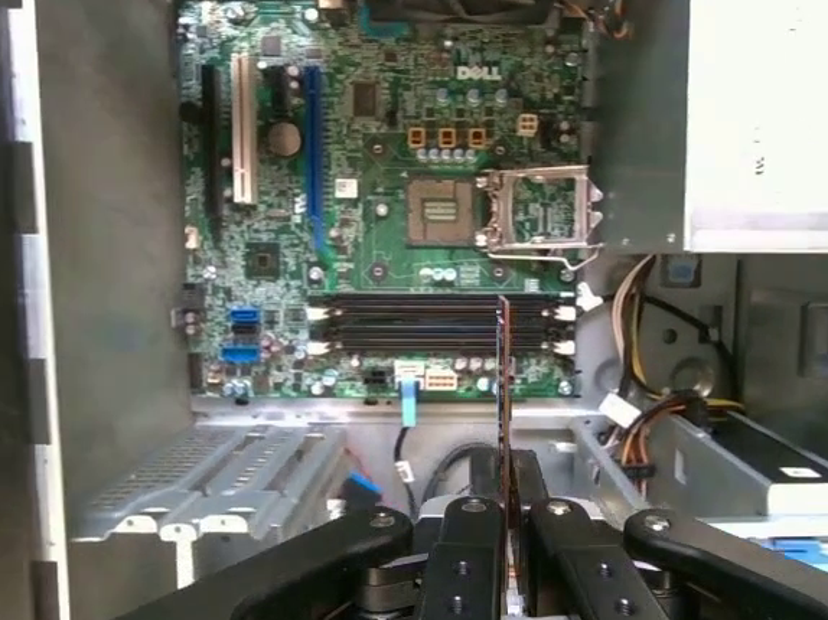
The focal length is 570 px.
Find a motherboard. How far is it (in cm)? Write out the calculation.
Location: (364, 212)
Opposite edges: (187, 199), (585, 201)
Size in pixels = sqrt((585 - 187)^2 + (201 - 199)^2) = 398 px
Physical size: about 24.4 cm
Distance from the camera = focal length * physical size / size in pixels = 570 * 24.4 / 398 = 34.9 cm
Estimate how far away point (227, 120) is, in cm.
34.3
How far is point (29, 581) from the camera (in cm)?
21.1
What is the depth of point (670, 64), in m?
0.23
